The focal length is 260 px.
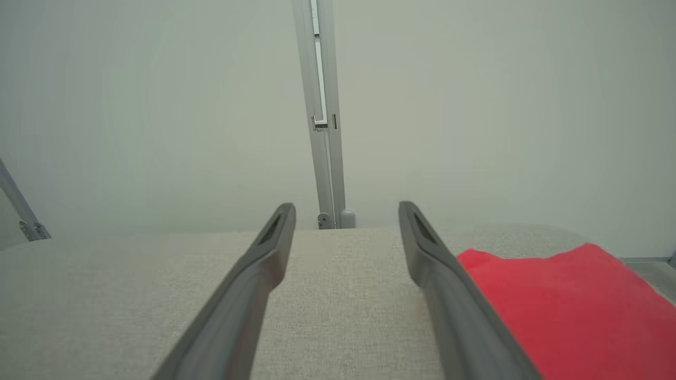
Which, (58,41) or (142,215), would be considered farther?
(142,215)

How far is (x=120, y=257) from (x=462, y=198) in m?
0.729

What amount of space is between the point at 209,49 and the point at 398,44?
0.421 m

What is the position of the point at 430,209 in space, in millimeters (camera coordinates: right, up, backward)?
(253, -56, -703)

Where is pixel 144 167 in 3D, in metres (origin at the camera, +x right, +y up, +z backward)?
(-0.535, 0.061, -0.712)

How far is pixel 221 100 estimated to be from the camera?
0.624 meters

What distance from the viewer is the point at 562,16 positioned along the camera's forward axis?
1.642ft

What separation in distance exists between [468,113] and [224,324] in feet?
2.172

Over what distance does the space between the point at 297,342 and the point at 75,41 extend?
0.846 meters

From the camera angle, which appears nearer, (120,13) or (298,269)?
(298,269)

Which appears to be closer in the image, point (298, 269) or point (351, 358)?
point (351, 358)

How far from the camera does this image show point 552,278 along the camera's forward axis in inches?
8.46

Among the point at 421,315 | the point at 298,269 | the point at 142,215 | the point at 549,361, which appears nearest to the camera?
the point at 549,361

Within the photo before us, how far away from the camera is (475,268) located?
0.237 metres

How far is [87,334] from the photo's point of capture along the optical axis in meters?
0.264

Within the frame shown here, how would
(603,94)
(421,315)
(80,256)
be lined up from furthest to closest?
(603,94) > (80,256) > (421,315)

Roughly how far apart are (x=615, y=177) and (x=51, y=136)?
150.6 centimetres

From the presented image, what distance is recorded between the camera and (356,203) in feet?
2.362

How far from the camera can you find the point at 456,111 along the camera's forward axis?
59.7cm

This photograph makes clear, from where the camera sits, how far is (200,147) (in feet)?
2.222

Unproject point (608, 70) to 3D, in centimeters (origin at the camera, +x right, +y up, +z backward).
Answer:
(58.5, 25.6, -52.9)

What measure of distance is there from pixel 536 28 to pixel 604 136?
30.7 centimetres

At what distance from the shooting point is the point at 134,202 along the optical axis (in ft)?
2.507
